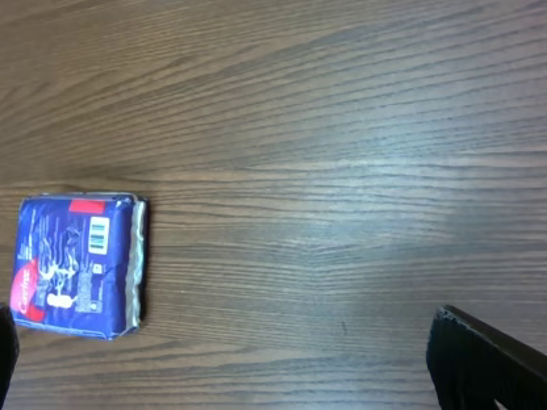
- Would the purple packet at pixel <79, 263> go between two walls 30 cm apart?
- yes
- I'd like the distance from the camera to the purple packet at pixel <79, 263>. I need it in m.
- approx. 0.396 m
